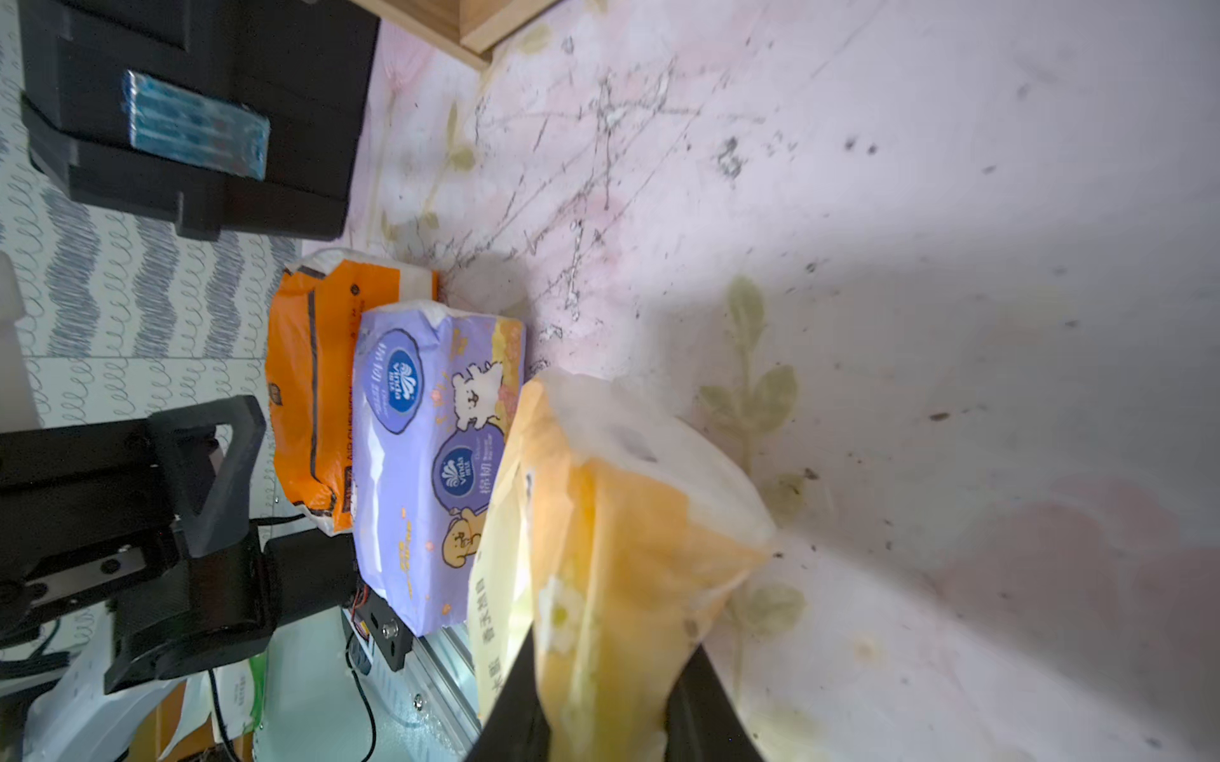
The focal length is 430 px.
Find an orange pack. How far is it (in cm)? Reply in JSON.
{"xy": [337, 284], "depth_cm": 23.9}
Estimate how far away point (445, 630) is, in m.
0.29
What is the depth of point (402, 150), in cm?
32.6
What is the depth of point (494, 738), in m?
0.06
